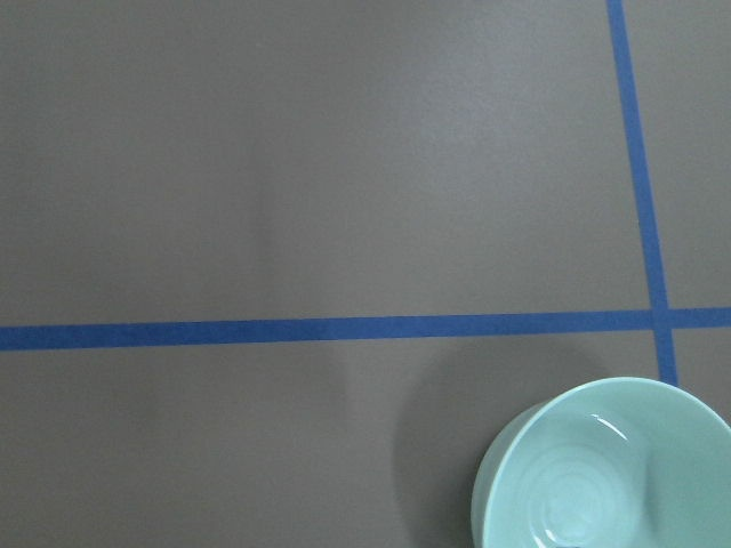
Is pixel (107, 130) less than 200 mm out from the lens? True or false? False.
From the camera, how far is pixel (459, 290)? ~250 mm.
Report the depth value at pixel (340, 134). ~255 mm.
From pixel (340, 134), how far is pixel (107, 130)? ~105 mm.
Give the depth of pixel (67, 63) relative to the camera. ~240 mm.
